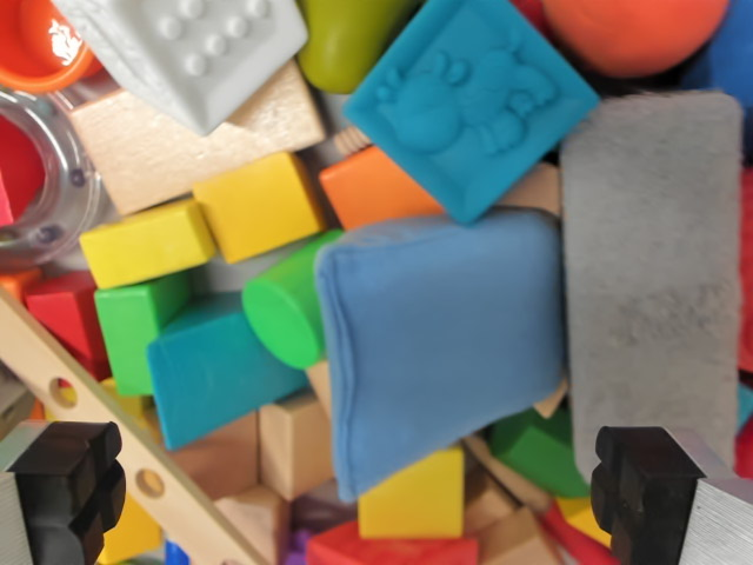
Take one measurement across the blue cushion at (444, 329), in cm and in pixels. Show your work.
True size ≈ 7.2 cm
Edges: (434, 218), (455, 439)
Size in the image = sqrt((455 - 434)^2 + (439 - 218)^2) = 222 px
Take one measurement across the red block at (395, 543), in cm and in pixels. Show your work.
True size ≈ 6.8 cm
Edges: (308, 543), (477, 543)
Size in the image = 477 - 308 = 169 px
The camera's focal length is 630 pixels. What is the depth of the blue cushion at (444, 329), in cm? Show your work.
Depth = focal length * true size / size in the image = 630 * 7.2 / 222 = 20.4 cm
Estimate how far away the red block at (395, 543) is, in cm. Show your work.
Depth = focal length * true size / size in the image = 630 * 6.8 / 169 = 25.3 cm
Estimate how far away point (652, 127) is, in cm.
18.1
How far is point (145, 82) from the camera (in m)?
0.20
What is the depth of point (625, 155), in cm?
18.4
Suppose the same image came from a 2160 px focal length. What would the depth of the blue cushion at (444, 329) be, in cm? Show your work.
Depth = focal length * true size / size in the image = 2160 * 7.2 / 222 = 70.1 cm
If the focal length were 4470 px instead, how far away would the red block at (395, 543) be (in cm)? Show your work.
Depth = focal length * true size / size in the image = 4470 * 6.8 / 169 = 179.9 cm
